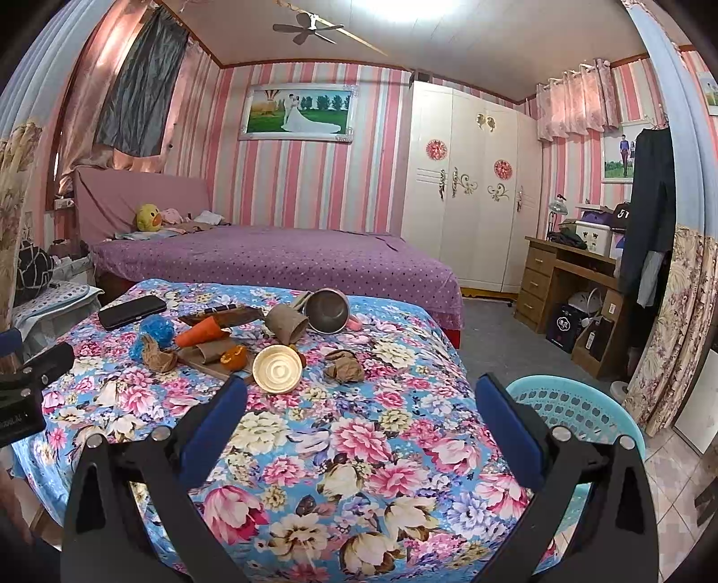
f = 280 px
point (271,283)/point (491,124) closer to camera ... point (271,283)
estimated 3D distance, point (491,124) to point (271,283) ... 2.7 m
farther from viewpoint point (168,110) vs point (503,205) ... point (503,205)
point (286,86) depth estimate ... 2.5 m
